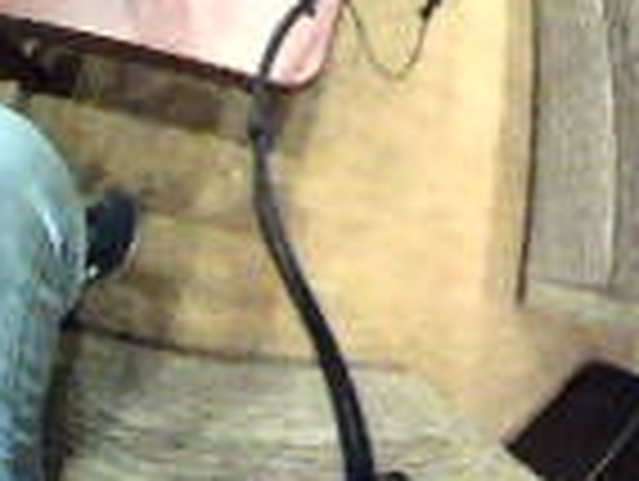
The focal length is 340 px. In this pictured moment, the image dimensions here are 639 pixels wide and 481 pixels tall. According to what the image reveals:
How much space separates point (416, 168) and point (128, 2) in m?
0.694

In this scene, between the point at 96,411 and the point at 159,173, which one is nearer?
the point at 96,411

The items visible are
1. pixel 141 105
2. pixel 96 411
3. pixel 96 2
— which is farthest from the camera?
pixel 141 105

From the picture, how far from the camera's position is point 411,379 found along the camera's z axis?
0.760 meters

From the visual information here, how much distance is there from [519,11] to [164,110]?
1.040 meters

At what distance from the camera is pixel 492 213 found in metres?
0.821

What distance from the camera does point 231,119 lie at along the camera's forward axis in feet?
2.318

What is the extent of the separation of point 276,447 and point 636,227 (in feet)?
2.308

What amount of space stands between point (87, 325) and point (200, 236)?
1.309 ft

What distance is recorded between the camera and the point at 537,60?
754mm

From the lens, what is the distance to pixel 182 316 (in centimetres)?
76.2

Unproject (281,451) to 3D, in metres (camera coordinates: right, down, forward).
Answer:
(-0.052, 0.290, 0.435)

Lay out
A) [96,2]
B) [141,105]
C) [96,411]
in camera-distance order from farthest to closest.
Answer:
[141,105] > [96,411] > [96,2]

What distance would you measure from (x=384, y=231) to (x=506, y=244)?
1.118ft

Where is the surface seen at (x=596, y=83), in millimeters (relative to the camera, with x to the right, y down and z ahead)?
(627, -312, 560)

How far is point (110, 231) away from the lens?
2.047 feet

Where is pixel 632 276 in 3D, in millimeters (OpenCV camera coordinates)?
(577, 110, 496)

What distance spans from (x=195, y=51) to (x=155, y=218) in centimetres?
56.3

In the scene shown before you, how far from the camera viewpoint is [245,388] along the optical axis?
1.925 feet

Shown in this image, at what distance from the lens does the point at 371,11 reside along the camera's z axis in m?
0.741

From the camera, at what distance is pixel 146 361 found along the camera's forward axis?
22.65 inches

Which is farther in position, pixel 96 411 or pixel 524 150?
pixel 524 150
